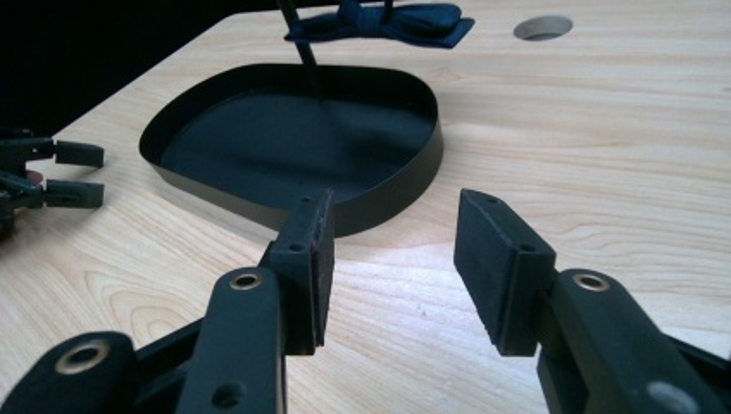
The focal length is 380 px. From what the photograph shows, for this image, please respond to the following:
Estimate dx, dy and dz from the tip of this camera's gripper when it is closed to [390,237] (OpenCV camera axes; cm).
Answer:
(0.7, 1.2, 11.3)

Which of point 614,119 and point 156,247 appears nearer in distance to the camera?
point 614,119

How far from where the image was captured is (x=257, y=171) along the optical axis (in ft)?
1.005

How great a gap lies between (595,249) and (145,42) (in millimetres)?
1193

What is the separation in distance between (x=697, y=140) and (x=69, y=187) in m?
0.455

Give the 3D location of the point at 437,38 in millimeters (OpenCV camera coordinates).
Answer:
(44, -101, 226)

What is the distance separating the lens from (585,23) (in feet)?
1.073

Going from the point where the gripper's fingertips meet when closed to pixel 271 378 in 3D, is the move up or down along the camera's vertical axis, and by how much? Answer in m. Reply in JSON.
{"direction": "down", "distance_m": 0.016}

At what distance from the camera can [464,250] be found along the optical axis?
3.93 inches

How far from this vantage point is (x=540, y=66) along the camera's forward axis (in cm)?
30.2

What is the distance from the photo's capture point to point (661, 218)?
0.613 ft

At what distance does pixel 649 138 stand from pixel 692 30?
0.437ft

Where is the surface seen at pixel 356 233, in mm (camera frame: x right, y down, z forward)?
(-6, 17, 235)

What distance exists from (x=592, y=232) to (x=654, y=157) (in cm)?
6.6

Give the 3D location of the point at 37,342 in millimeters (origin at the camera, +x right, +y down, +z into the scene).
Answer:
(-217, 90, 247)

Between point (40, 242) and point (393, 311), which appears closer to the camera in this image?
point (393, 311)

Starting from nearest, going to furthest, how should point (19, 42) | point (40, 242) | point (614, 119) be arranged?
point (614, 119), point (40, 242), point (19, 42)

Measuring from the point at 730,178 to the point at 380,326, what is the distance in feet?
0.638

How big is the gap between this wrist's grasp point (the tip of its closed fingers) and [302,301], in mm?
44

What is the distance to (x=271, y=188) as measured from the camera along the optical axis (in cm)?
28.6

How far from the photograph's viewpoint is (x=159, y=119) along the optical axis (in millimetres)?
375

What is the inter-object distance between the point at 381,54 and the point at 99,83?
88.4cm

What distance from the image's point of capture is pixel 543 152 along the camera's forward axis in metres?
0.238

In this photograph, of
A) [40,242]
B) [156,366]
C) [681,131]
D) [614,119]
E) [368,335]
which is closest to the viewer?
[156,366]

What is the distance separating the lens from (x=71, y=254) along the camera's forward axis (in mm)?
305

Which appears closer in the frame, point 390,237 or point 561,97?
point 390,237

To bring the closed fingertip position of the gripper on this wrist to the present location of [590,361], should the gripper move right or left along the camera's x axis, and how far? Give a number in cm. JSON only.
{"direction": "right", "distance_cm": 2.4}
